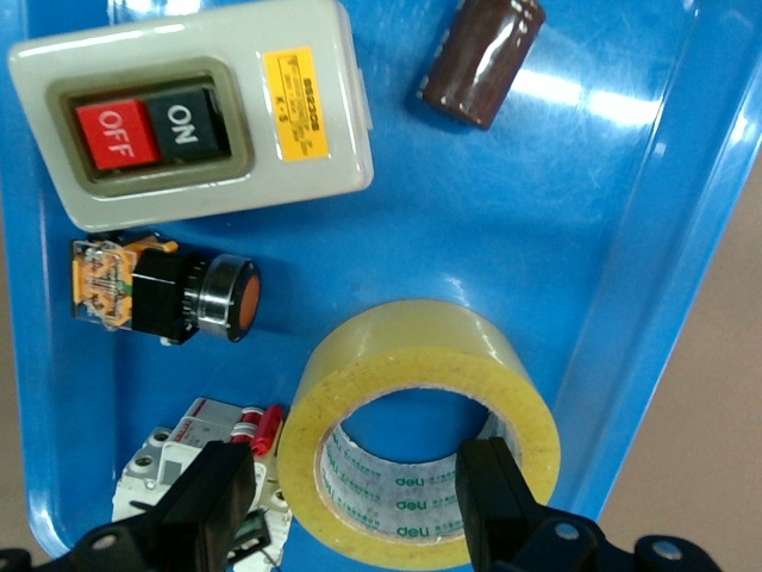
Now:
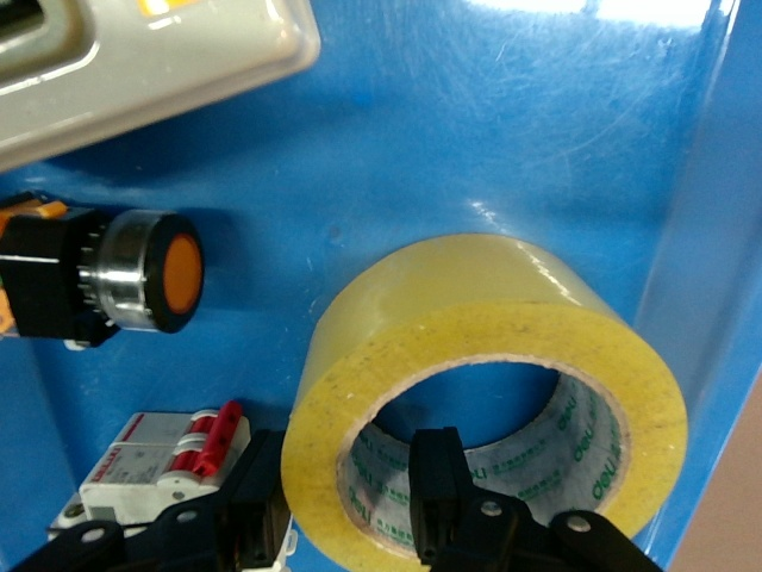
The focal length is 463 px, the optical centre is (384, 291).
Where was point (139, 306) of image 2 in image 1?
[222, 321]
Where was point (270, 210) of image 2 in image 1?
[314, 265]
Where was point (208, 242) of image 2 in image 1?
[266, 281]
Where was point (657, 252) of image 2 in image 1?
[582, 331]
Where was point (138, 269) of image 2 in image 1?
[228, 296]
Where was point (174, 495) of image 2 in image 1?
hidden
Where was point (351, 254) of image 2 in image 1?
[366, 304]
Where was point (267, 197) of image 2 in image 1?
[314, 256]
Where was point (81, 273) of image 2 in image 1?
[185, 293]
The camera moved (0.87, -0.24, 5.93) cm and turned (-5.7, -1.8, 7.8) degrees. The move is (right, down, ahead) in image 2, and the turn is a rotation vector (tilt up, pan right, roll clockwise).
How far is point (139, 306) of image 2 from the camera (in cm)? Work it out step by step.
Same point in image 1: (222, 321)
Lens distortion: small
Without the rotation = (222, 321) rotated by (5.7, 1.8, -7.8) degrees = (241, 295)
Disparity in x = 241 - 139 = 102 px
Pixels from centre = 241 - 384 = -143 px
Depth = (focal length * move right - pixels from centre * move ahead) / disparity = (463 * 0.87 - (-143) * 5.93) / 102 = (402.81 - (-847.99)) / 102 = 1250.8 / 102 = 12.3 cm
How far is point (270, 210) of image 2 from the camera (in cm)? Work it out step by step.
Same point in image 1: (314, 265)
Lens distortion: small
Without the rotation = (314, 265) rotated by (5.7, 1.8, -7.8) degrees = (322, 228)
Disparity in x = 322 - 270 = 52 px
Pixels from centre = 322 - 384 = -62 px
Depth = (focal length * move right - pixels from centre * move ahead) / disparity = (463 * 0.87 - (-62) * 5.93) / 52 = (402.81 - (-367.66)) / 52 = 770.47 / 52 = 14.8 cm
